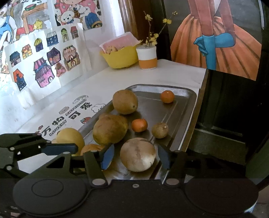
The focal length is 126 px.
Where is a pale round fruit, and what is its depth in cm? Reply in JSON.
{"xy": [138, 154], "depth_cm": 15.0}
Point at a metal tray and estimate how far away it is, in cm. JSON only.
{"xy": [185, 107], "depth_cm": 26.1}
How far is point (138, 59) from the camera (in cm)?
49.4
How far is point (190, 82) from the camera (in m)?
0.365
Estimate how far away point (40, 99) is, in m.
0.371
